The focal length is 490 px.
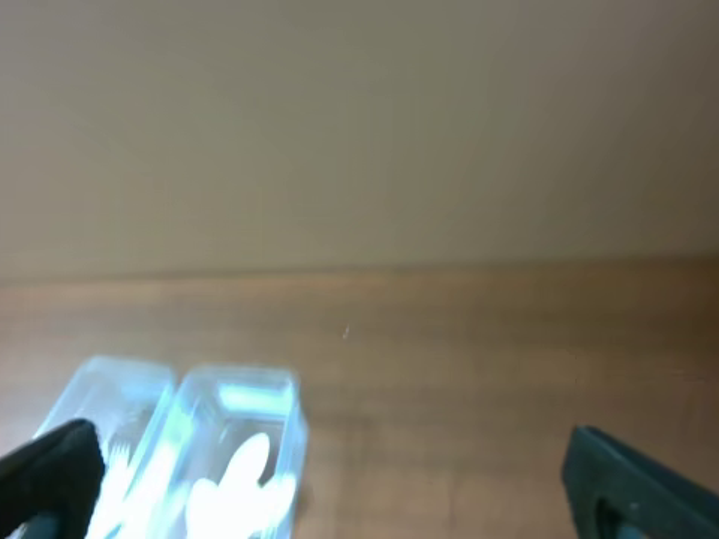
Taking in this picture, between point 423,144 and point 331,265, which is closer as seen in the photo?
point 423,144

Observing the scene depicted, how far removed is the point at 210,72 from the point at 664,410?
59.7 centimetres

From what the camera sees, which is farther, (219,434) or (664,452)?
(219,434)

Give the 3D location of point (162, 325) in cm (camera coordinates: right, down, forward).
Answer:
(-28.9, 8.2, 69.7)

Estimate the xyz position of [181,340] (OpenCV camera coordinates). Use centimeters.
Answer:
(-25.2, 10.1, 67.6)

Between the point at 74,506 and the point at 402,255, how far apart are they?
624 millimetres

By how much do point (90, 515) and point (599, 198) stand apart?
625 mm

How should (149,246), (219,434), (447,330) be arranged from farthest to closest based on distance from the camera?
1. (149,246)
2. (447,330)
3. (219,434)

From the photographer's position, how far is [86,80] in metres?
0.510

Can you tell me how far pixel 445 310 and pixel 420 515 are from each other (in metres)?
0.258

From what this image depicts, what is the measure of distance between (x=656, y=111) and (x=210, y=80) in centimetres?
46.2

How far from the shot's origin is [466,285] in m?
0.676

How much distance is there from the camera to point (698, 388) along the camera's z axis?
21.32 inches

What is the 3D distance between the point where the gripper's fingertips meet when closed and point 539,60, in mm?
480

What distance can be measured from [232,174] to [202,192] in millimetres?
55

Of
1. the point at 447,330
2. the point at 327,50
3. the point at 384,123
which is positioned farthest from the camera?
the point at 447,330

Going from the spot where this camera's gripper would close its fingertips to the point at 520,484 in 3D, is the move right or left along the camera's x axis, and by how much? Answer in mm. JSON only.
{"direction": "right", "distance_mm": 167}

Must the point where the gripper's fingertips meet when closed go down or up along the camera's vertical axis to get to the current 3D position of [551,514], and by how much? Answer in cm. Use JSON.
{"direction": "down", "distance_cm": 20.1}

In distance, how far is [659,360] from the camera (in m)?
0.569

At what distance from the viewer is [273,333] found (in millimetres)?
664

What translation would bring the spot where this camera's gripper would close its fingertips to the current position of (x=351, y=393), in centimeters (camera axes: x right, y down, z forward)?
(-0.5, 11.5, 49.4)

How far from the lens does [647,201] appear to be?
59.7 cm

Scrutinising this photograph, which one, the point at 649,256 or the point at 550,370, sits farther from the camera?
the point at 649,256

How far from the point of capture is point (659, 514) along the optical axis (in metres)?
0.071

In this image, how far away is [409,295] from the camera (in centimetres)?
67.6

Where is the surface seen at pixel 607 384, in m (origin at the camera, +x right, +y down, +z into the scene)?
(0.277, 0.128, 0.557)

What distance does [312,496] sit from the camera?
513 mm
